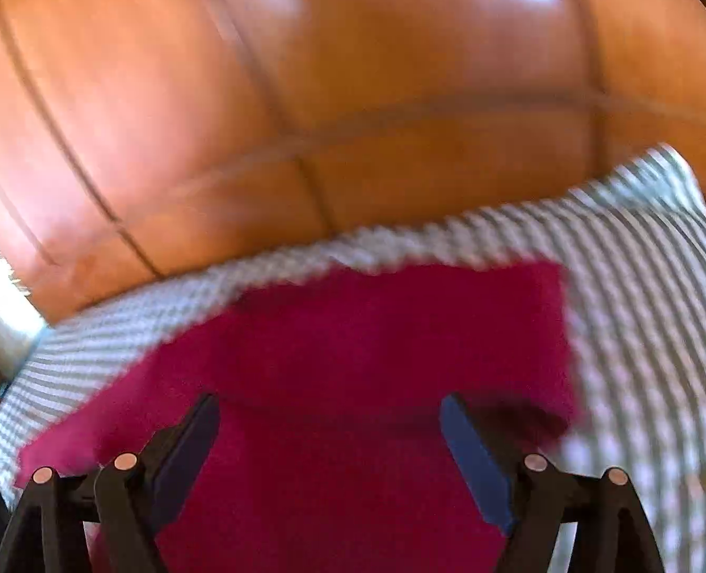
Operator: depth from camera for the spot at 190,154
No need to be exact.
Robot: Somewhere near 373 millimetres.
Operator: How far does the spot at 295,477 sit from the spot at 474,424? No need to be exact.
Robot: I get 166 millimetres.
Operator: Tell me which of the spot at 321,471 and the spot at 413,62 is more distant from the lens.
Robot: The spot at 413,62.
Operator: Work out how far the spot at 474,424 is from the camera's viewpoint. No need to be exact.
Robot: Looks like 86 millimetres.
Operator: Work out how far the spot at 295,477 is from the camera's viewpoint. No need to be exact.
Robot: Somewhere near 197 millimetres.
